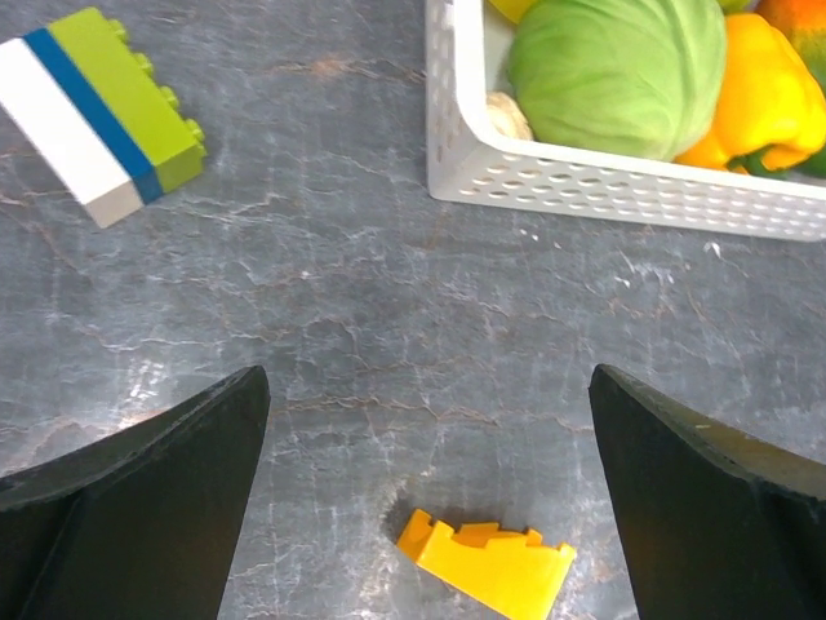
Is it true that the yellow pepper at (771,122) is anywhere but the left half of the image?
yes
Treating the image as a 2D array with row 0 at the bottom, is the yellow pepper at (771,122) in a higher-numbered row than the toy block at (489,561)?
yes
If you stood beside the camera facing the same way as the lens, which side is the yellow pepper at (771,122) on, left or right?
right
